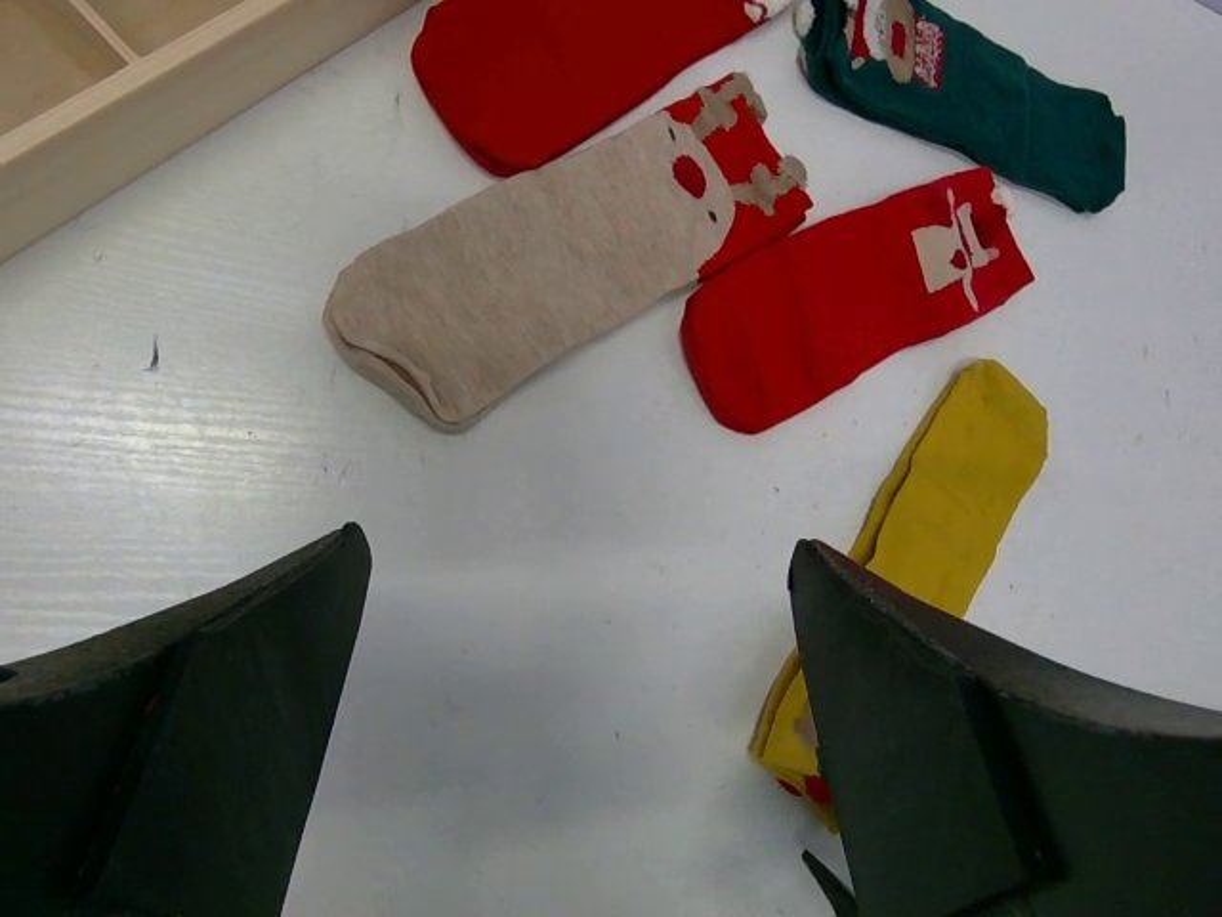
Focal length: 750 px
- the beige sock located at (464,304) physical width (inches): 3.0
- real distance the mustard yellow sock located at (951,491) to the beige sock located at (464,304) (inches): 11.2
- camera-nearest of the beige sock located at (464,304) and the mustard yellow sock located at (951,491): beige sock
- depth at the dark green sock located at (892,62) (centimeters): 42.2
